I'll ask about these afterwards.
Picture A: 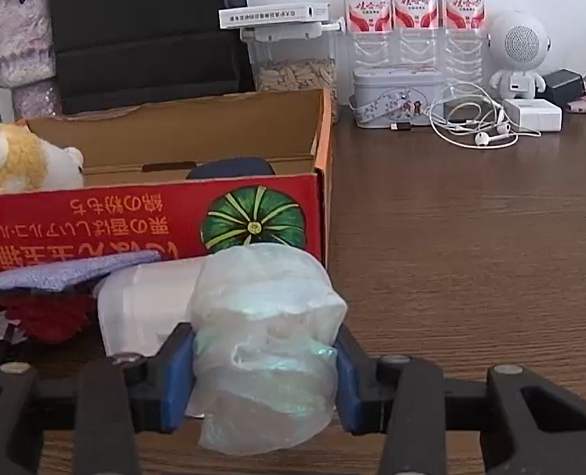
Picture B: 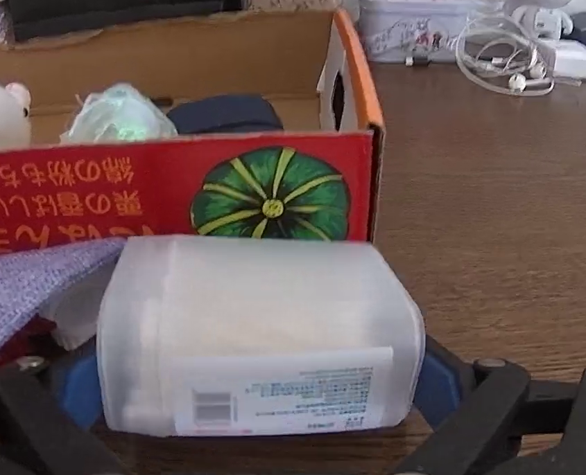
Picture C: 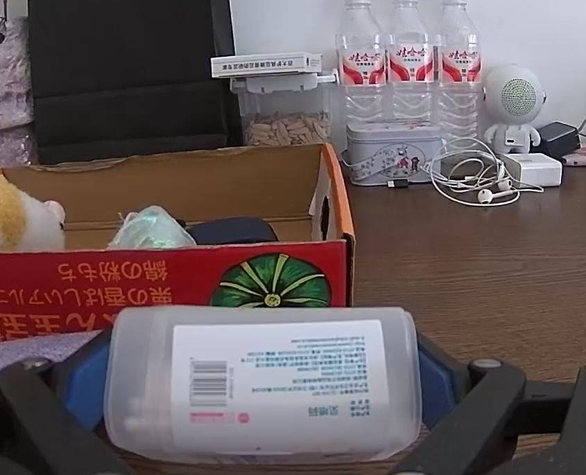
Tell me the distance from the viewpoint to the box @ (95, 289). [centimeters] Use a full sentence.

The camera sees the box @ (95, 289) at a depth of 25.1 cm.

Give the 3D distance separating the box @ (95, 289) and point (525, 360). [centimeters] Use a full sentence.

The vector from the box @ (95, 289) to point (525, 360) has a length of 23.1 cm.

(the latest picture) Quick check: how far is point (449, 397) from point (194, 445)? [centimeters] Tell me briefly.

Straight-line distance, point (449, 397) to point (194, 445): 5.4 cm.

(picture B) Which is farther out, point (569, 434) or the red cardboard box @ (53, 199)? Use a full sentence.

Of point (569, 434) and the red cardboard box @ (53, 199), the more distant from the viewpoint is the red cardboard box @ (53, 199).

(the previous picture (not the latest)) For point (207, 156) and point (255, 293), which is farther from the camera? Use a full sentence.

Of the two, point (207, 156) and point (255, 293), the farther is point (207, 156).

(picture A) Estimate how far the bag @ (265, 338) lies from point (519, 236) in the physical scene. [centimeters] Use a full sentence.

The distance of point (519, 236) from the bag @ (265, 338) is about 27.1 cm.

